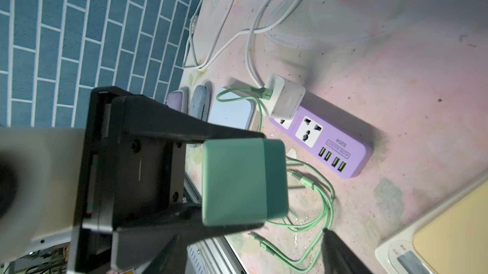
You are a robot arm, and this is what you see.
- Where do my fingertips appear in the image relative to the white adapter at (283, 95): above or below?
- In the image, the fingertips are below the white adapter at (283, 95).
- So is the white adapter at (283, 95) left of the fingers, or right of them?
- It's right for the white adapter at (283, 95).
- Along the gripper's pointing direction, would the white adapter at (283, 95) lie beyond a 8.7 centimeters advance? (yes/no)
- yes
